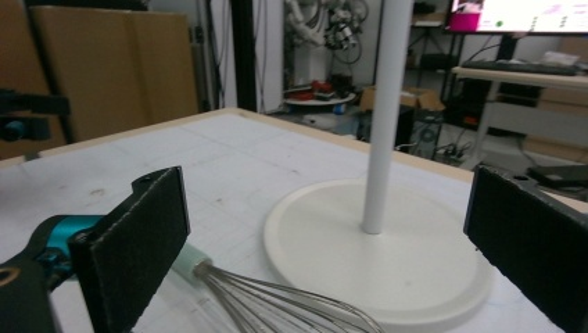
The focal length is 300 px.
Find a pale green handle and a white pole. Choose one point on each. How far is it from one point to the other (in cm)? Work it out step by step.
Pale green handle: at (190, 258), depth ≈ 23.3 cm
White pole: at (397, 15), depth ≈ 20.9 cm
Gap across the image ≈ 23.3 cm
Depth gap = 23.3 − 20.9 = 2.4 cm
Straight-line distance = √(gap across the image² + depth gap²) = √(23.3² + 2.4²) = 23.4 cm
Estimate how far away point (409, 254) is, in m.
0.260
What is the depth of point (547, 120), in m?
1.557
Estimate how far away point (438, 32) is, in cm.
287.3
